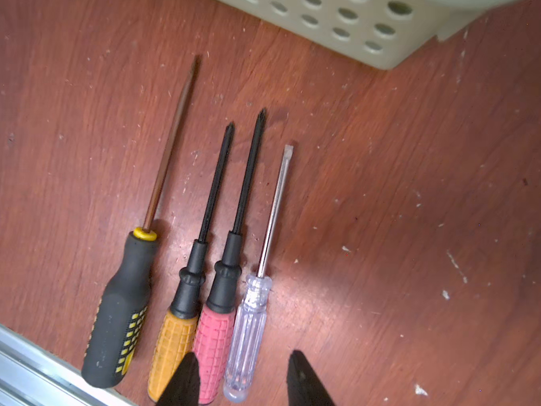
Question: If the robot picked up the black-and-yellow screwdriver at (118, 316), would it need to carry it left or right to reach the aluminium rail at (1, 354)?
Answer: left

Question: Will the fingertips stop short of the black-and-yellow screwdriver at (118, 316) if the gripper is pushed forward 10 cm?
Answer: no

